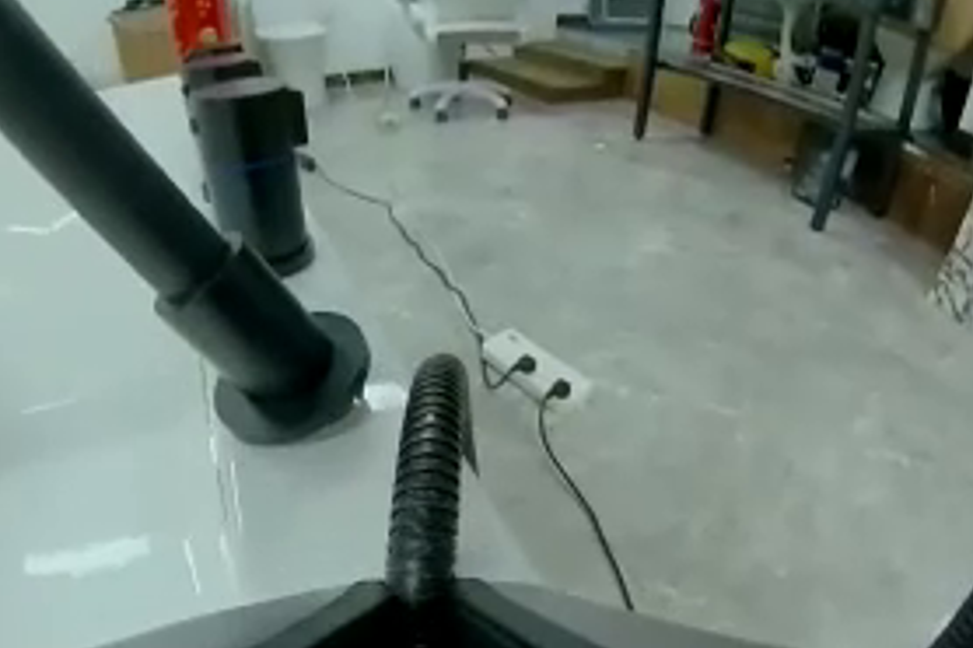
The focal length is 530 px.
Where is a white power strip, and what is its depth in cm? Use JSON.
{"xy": [502, 348], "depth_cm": 105.4}
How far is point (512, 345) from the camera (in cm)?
106.1
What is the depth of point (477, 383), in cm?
102.5
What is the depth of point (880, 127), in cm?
140.0
